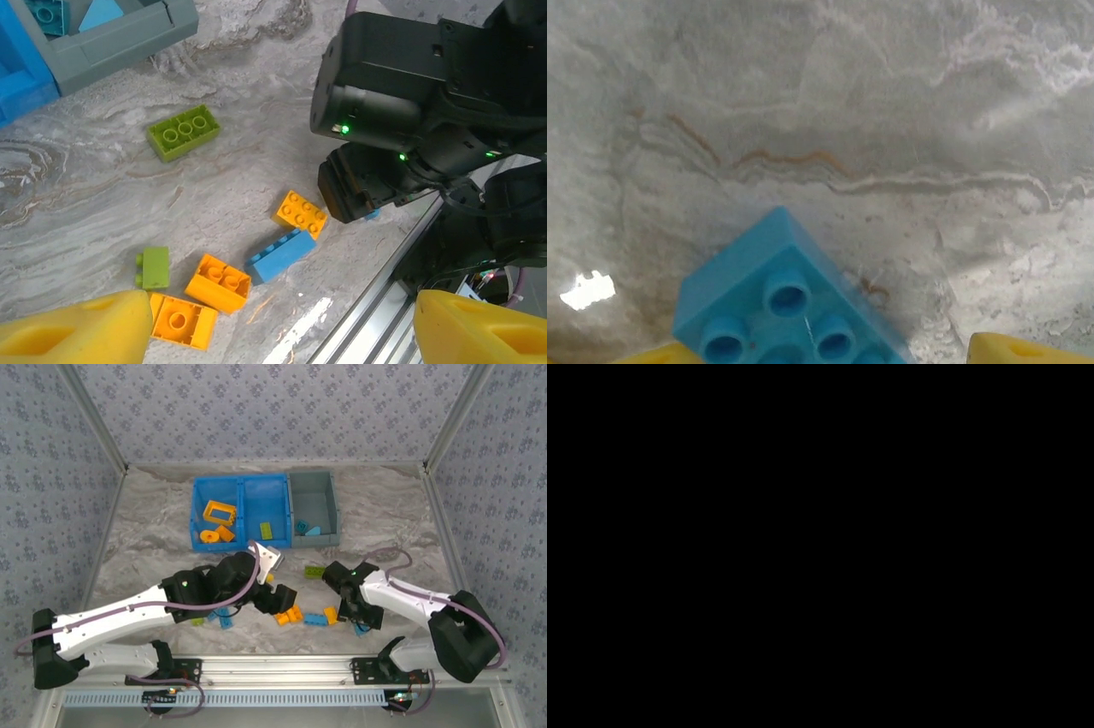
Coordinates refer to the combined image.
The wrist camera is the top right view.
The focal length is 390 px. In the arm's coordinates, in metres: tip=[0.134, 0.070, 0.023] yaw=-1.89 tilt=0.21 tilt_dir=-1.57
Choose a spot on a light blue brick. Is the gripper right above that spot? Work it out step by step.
Light blue brick: pixel (800, 346)
Going straight down, the gripper lands at: (840, 354)
Error right in the image ≈ -0.009 m
Error up in the image ≈ 0.006 m
Image right, in the arm's axes = (cos(yaw), sin(yaw)) = (cos(-1.89), sin(-1.89)) = (-0.314, -0.949)
Image up, in the arm's axes = (-sin(yaw), cos(yaw)) = (0.949, -0.314)
Move = error right × image right + error up × image up = -0.009 × (-0.314, -0.949) + 0.006 × (0.949, -0.314) = (0.009, 0.007) m
Goal = tip + move = (0.134, 0.070) + (0.009, 0.007) = (0.143, 0.077) m
Distance to move = √(0.009² + 0.007²) = 0.011 m
Lined up (within 0.02 m)? 0.011 < 0.02, so yes
